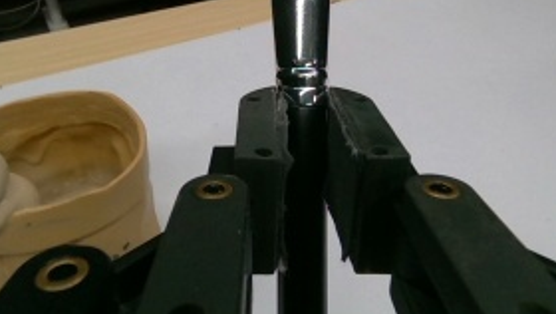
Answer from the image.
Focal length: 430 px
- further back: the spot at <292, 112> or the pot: pot
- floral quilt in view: 0.
